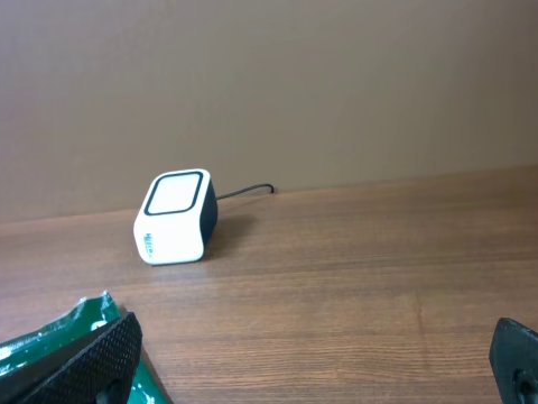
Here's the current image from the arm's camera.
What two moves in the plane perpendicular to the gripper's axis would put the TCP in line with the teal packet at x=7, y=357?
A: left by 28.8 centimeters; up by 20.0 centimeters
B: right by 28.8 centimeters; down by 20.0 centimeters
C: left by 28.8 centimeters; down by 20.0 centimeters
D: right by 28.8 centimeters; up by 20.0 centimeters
C
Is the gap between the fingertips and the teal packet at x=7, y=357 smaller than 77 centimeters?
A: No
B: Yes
B
